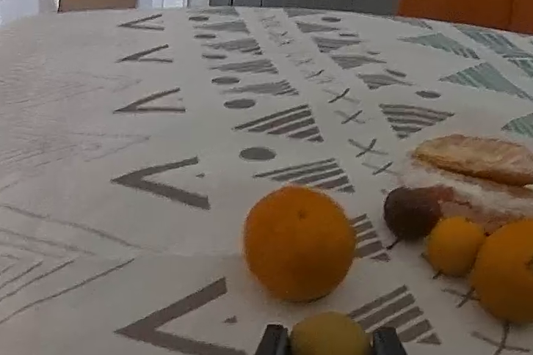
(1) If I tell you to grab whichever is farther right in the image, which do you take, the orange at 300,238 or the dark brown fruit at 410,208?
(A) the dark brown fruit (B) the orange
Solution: (A)
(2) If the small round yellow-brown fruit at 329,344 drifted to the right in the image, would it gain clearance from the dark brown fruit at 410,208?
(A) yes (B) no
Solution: (B)
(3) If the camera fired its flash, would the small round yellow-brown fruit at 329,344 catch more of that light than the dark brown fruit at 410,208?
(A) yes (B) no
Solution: (A)
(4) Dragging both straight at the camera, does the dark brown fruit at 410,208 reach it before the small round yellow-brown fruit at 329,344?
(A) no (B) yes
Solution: (A)
